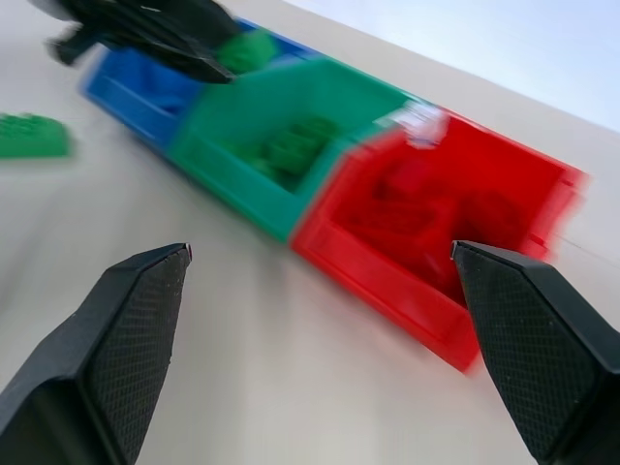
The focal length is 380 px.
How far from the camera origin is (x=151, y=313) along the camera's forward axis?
0.076 meters

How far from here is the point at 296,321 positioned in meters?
0.222

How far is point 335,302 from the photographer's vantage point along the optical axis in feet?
0.770

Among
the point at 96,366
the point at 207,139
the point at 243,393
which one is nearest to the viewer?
the point at 96,366

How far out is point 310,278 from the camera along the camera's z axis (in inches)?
9.72

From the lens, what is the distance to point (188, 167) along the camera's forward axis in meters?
0.278

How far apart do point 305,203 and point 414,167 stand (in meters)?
0.090

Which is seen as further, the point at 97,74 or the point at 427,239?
the point at 97,74

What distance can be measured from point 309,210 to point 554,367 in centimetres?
18.5

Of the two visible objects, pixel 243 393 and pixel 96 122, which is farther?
pixel 96 122

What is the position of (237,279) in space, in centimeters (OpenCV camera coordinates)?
(-4.1, 3.0, 23.9)

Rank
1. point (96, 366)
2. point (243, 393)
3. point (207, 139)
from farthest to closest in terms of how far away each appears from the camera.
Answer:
point (207, 139) > point (243, 393) > point (96, 366)

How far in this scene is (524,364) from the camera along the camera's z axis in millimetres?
72

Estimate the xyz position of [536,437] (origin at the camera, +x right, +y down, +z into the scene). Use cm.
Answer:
(4.2, 3.7, 6.8)

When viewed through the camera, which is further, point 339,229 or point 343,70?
point 343,70

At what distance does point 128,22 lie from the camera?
206mm

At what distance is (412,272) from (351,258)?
38mm

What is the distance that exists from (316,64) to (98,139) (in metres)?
0.201

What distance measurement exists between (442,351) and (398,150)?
5.49 inches

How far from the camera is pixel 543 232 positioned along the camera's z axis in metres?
0.213

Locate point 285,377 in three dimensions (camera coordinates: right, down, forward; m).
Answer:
(-0.010, 0.075, 0.198)

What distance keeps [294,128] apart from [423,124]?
11.9 centimetres

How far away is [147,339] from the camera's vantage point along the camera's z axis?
0.242ft
